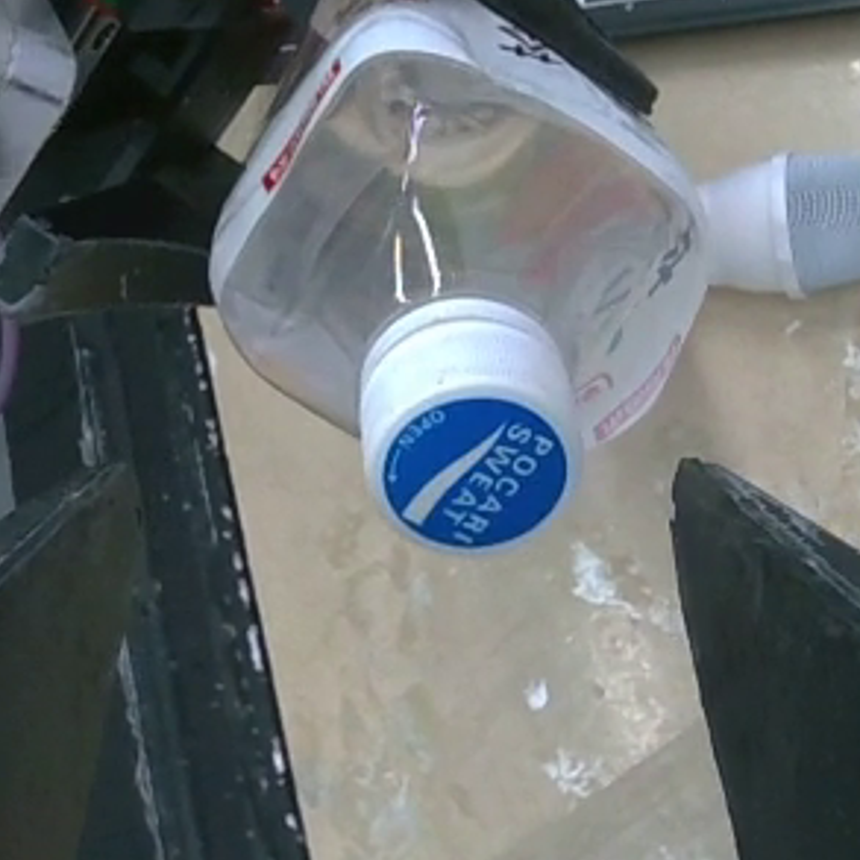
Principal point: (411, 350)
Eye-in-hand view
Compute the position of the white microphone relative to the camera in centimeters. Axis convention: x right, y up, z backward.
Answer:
(12.5, 3.9, -36.9)
